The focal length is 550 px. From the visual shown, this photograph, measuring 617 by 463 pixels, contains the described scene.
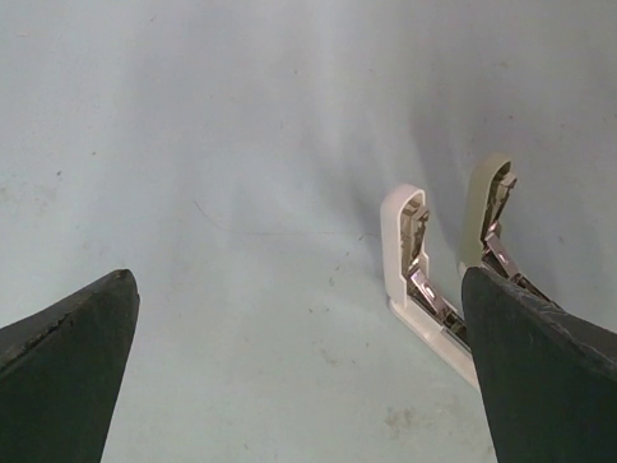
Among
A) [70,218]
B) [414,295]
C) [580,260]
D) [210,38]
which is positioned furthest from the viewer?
[210,38]

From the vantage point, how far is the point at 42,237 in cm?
40.9

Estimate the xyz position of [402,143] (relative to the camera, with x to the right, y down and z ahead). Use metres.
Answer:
(0.086, -0.081, 0.499)

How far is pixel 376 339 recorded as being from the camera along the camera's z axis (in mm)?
410

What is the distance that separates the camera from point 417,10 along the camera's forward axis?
0.587m

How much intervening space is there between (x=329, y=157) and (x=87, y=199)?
20.3 cm

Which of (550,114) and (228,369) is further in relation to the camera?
(550,114)

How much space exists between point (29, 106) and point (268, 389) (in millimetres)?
309

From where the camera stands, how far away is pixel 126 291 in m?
0.140

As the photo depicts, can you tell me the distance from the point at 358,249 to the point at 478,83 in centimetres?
23.6

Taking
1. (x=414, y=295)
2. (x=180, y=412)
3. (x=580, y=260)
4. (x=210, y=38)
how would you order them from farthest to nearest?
1. (x=210, y=38)
2. (x=580, y=260)
3. (x=414, y=295)
4. (x=180, y=412)

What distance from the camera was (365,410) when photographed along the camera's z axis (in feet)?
1.266

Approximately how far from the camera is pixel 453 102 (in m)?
0.532

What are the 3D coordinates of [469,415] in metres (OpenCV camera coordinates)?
(0.115, 0.131, 0.395)

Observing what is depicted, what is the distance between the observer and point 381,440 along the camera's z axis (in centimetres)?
37.8

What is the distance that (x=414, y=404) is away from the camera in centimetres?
39.2

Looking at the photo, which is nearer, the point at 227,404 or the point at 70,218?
the point at 227,404

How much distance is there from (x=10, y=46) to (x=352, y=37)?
322 mm

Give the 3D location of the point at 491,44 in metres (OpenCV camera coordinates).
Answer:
(0.196, -0.201, 0.579)

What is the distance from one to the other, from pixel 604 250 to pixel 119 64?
46.4 centimetres

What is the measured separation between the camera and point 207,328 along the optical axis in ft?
1.299

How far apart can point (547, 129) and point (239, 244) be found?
32.6cm
